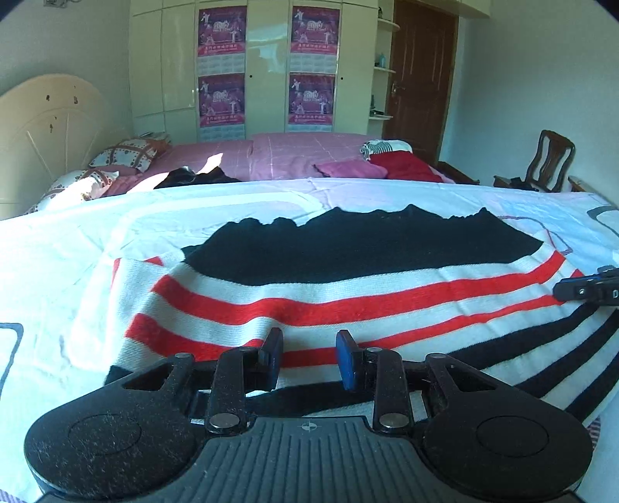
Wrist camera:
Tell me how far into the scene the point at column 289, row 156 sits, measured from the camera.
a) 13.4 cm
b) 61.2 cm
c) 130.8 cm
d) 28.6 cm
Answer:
c)
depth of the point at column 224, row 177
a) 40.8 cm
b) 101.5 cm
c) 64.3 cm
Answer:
b)
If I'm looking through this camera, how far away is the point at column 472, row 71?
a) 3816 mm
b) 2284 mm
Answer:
b)
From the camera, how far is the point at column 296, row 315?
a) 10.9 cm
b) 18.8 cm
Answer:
b)
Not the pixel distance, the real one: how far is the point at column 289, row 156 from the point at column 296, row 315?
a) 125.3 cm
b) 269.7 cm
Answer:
a)
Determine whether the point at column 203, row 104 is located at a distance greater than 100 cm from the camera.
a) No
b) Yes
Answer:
b)
